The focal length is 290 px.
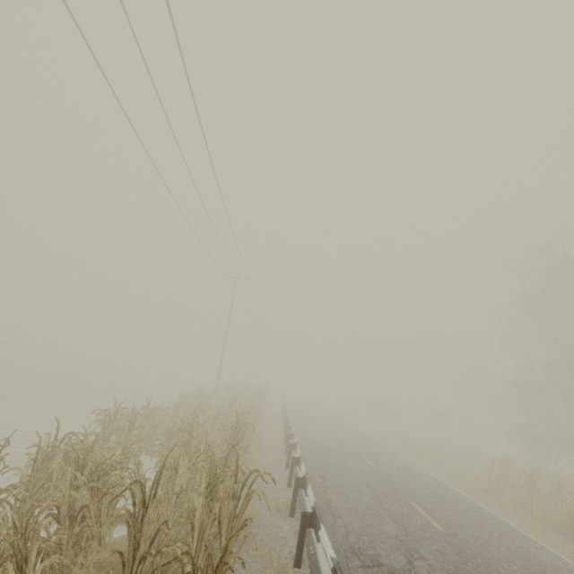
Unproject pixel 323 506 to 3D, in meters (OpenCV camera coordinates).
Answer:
(1.01, 6.11, 8.00)

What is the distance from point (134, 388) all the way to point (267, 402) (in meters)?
12.8

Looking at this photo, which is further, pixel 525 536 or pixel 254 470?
pixel 525 536

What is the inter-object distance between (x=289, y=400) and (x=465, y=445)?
873 inches

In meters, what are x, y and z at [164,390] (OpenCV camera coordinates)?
(-12.67, 10.72, 29.70)

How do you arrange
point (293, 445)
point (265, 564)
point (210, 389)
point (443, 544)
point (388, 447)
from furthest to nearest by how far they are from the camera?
point (210, 389) > point (388, 447) > point (293, 445) > point (443, 544) > point (265, 564)

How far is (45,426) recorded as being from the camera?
12.2 meters

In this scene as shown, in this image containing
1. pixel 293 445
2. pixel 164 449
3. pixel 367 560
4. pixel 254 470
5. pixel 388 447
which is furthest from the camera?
pixel 388 447

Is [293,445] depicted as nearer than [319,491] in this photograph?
No

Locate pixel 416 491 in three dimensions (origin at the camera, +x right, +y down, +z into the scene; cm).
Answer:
(490, 771, 1085)

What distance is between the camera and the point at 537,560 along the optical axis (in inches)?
288

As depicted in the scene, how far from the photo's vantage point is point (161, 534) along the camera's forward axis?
16.5 feet

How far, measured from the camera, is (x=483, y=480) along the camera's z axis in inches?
612

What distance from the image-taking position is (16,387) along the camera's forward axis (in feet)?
60.9

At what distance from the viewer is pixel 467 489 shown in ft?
45.4

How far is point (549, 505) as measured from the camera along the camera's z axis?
38.2 ft

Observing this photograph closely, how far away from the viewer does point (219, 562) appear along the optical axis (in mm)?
2529

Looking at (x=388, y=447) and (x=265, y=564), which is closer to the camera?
(x=265, y=564)

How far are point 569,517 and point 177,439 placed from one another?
14.2 m

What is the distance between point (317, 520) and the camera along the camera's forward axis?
5.51 meters

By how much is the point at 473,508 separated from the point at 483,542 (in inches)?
140
